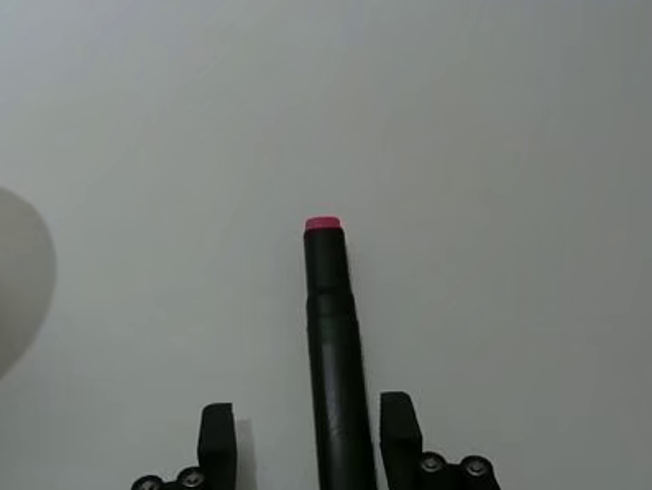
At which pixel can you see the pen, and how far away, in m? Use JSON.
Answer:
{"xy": [332, 370], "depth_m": 0.187}

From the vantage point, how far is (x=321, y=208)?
23.6 cm

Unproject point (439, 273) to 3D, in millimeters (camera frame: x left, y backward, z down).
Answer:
(-38, -223, 10)

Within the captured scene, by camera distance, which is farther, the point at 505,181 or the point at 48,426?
the point at 505,181

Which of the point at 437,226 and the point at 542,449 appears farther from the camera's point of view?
the point at 437,226

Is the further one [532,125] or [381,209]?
[532,125]

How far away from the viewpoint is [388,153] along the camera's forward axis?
0.250m

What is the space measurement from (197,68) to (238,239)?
8.6 centimetres

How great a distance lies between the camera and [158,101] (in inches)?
10.21

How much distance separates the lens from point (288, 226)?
0.232 metres

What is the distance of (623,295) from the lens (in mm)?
220

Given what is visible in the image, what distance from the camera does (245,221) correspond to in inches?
9.15

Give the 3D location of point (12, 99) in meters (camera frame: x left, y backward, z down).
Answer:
(0.130, -0.259, -0.060)

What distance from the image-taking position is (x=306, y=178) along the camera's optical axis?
0.243 meters

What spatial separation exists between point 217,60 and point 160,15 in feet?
0.131

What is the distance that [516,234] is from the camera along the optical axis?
232 mm

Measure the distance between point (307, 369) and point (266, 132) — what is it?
0.322 ft

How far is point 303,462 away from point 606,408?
3.68 inches
